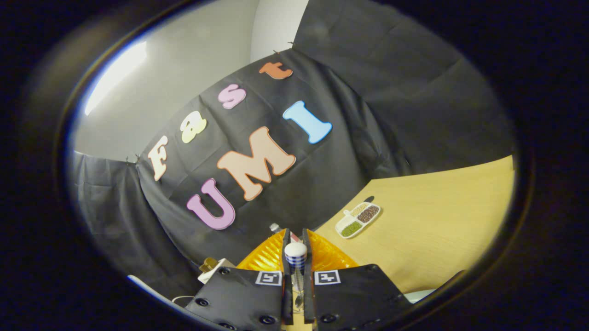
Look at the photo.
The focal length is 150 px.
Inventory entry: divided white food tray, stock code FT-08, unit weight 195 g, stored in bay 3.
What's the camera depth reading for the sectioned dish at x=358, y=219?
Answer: around 46.4 cm
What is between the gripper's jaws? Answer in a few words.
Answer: A small white and blue object
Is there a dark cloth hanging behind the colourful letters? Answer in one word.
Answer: Yes
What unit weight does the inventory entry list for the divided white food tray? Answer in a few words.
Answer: 195 g
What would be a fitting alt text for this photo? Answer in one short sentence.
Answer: A black gripper works in front of a dark curtain decorated with colourful letters.
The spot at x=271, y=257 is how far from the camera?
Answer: around 8.6 cm
